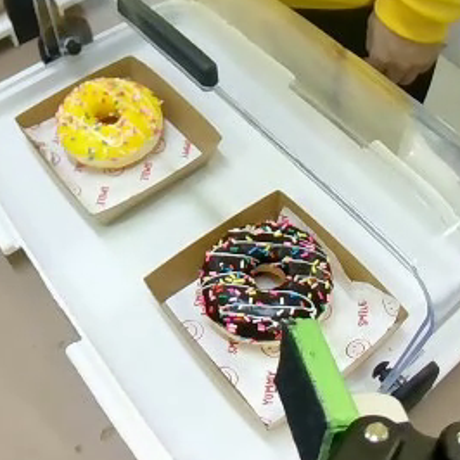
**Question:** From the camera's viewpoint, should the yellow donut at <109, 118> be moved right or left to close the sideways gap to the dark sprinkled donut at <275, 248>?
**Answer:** Right.

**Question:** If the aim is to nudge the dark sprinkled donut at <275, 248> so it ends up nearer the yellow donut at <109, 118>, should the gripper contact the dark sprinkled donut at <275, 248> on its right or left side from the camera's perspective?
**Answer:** Right.

